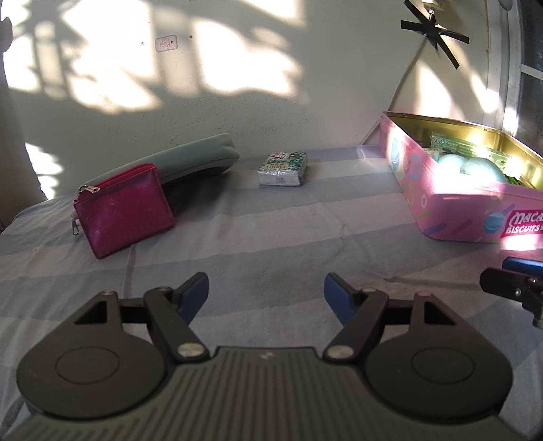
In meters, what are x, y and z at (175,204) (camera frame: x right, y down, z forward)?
(-0.111, -0.017, 0.300)

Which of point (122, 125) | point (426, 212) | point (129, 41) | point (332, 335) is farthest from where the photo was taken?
point (122, 125)

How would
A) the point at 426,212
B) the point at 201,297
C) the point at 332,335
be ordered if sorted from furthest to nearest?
the point at 426,212 → the point at 332,335 → the point at 201,297

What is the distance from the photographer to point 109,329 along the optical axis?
0.062 meters

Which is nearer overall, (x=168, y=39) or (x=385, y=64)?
(x=168, y=39)

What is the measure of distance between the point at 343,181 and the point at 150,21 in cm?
37.2

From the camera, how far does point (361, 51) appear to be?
1.135 ft

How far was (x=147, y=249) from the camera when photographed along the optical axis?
0.760 ft

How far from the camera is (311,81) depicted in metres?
0.369

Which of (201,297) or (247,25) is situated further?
(247,25)

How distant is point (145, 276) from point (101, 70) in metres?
0.335

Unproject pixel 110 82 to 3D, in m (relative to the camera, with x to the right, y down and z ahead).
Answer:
(-0.247, -0.215, 0.304)

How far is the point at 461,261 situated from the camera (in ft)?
0.585

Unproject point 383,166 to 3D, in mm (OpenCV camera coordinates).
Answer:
(181, -80, 355)

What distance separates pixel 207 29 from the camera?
293 millimetres

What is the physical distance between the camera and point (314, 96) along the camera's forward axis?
0.386 meters

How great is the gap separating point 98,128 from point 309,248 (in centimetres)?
38.7

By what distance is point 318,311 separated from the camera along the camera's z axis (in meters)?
0.164

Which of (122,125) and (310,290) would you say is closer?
(310,290)

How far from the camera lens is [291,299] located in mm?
175

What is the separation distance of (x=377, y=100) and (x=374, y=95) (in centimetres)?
1.2

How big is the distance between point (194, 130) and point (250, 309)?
0.316 meters
